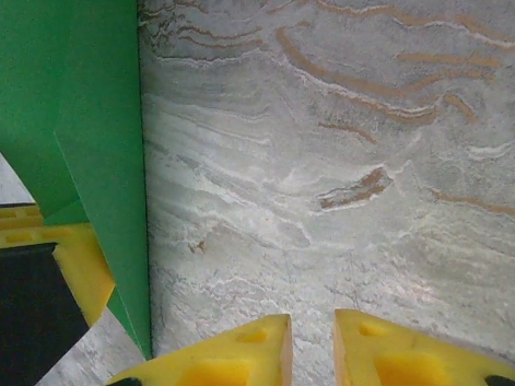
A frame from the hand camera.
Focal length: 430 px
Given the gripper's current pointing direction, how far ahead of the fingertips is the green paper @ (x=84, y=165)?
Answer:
Along where the gripper points, the separation between its tips and the green paper is 72 millimeters.
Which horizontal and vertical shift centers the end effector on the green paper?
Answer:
The end effector points straight at the green paper after shifting 82 millimeters to the left and 8 millimeters up.
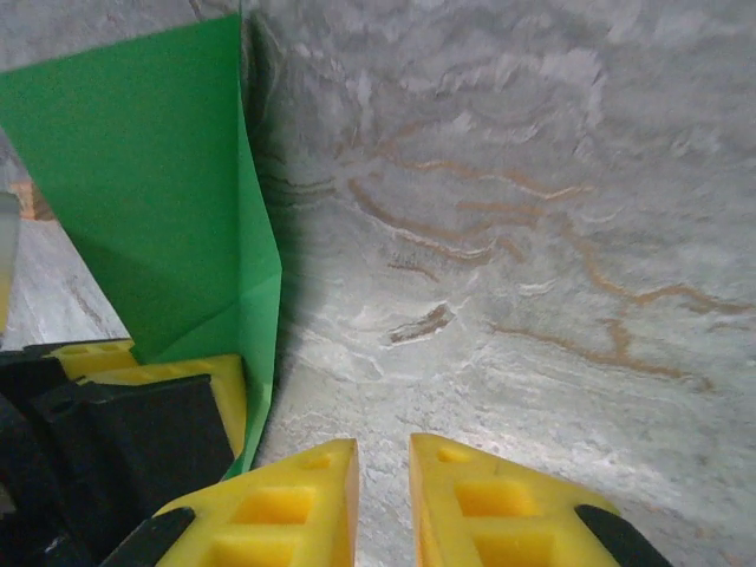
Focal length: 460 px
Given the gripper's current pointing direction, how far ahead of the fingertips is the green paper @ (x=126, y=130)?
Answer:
Along where the gripper points, the separation between its tips and the green paper @ (x=126, y=130) is 93 millimeters.
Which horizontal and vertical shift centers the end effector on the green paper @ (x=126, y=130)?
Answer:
The end effector points straight at the green paper @ (x=126, y=130) after shifting 86 millimeters to the left and 53 millimeters up.
